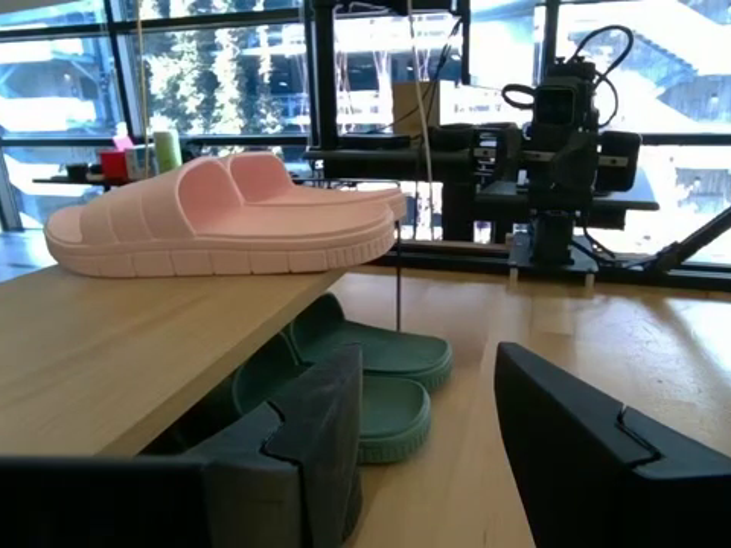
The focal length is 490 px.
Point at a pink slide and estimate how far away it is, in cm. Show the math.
Pixel: (174, 226)
Opposite edges: (47, 221), (389, 211)
Apparent size = √((389 - 47)² + (221 - 211)²) = 342 px
Actual size ≈ 22.1 cm
Depth = focal length · actual size / apparent size = 490 · 22.1 / 342 = 31.7 cm
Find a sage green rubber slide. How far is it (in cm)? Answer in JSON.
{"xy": [410, 356], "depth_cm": 45.1}
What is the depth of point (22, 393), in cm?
18.5
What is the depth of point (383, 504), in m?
0.31
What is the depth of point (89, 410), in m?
0.17
